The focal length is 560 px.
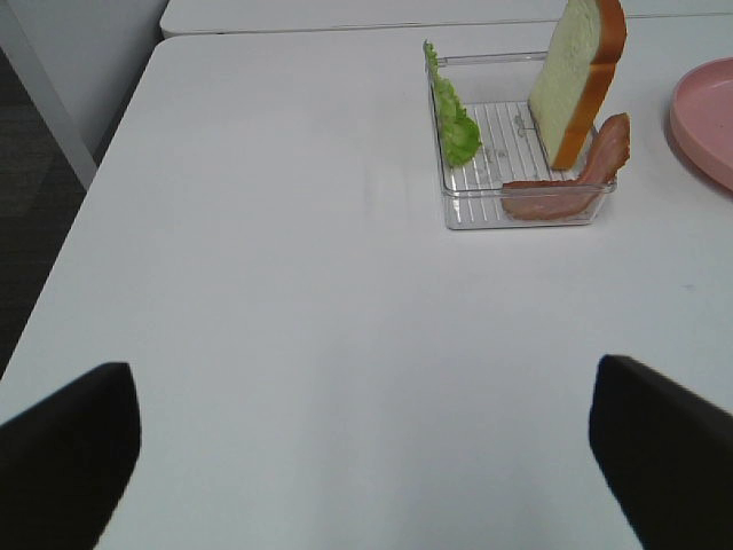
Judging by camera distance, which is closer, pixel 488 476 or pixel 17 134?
pixel 488 476

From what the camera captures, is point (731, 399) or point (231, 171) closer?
point (731, 399)

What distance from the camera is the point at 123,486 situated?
11.3cm

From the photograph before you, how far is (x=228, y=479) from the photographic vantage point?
0.349 meters

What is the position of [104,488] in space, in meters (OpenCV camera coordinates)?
(-0.048, 0.044, 0.106)

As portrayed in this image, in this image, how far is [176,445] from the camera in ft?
1.197

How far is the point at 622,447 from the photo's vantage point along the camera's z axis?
109 mm

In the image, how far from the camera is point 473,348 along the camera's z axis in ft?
1.312

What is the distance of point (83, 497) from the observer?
3.87 inches

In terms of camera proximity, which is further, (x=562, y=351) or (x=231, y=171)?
(x=231, y=171)

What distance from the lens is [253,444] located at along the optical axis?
1.190ft

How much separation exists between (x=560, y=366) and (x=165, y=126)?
440 millimetres

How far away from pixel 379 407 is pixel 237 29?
1.722ft

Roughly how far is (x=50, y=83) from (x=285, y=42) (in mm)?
260

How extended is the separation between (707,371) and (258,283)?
1.066 ft

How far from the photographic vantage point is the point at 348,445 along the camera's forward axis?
359 millimetres

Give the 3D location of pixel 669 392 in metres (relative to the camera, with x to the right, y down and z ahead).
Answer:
(0.053, 0.025, 0.100)
